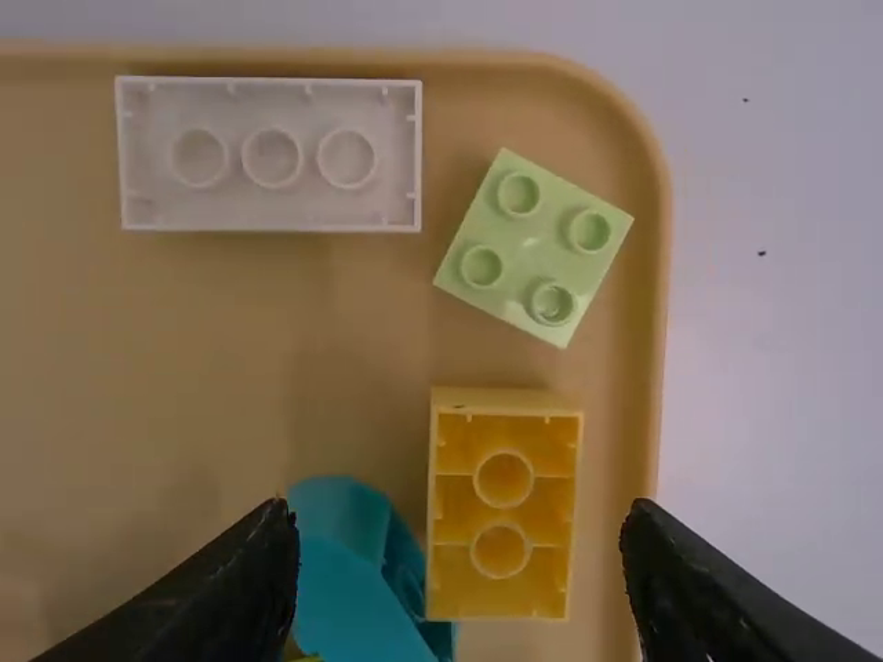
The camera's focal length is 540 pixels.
How far should the hand move laterally to line up with the white block at <262, 155>? I need it in cm.
left by 4.2
Side offset from my fingertips to the pale green block at <534, 247>? I need it in cm.
right by 1.7
Tell me how far the end effector's fingertips are from the yellow block at <504, 444>. I need it in cm.
2.6
What's the along-axis gap between the gripper tips and the white block at <262, 155>? I need it in cm.
5.2
Distance the end effector must still advance to draw level with the pale green block at <534, 247>? I need it in cm.
4.1
